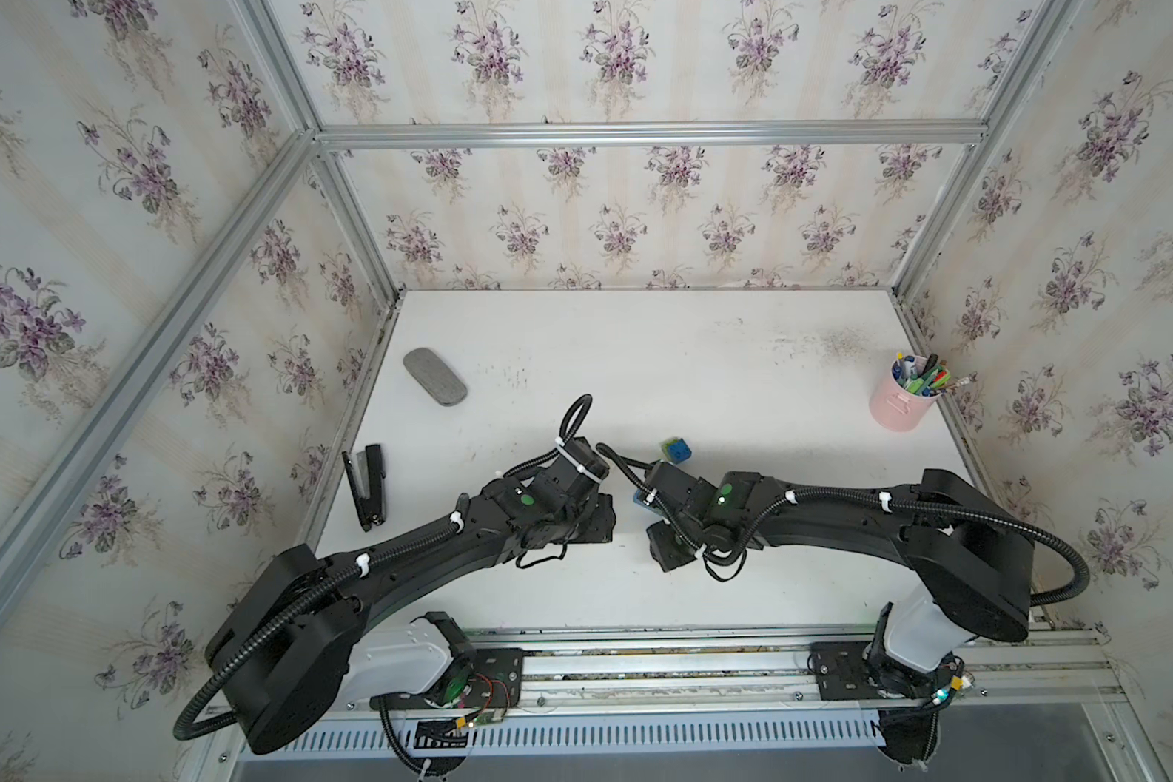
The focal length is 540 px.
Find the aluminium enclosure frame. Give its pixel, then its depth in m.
(55, 503), 0.504 m
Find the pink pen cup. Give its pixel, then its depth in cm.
(894, 406), 94.5 cm
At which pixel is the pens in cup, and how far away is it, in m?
(912, 373), 0.963 m
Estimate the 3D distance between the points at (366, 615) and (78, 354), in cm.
43.9
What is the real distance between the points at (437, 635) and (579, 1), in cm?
90.8
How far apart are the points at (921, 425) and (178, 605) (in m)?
1.170
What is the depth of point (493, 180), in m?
1.054
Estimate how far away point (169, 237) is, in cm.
68.1
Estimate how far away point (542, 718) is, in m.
0.716
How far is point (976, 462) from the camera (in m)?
1.008
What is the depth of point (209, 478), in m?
0.742
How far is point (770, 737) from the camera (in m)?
0.706
